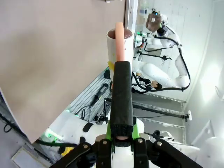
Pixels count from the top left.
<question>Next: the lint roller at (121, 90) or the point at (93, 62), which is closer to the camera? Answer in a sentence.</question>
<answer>When the lint roller at (121, 90) and the point at (93, 62) are compared by distance to the camera, the closer is the lint roller at (121, 90).</answer>
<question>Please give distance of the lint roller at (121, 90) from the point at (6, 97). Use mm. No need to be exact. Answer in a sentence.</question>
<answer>A straight line from the lint roller at (121, 90) to the point at (6, 97) would be 218 millimetres long.</answer>
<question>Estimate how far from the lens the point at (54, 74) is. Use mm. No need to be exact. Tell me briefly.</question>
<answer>The point at (54, 74) sits 308 millimetres from the camera.</answer>
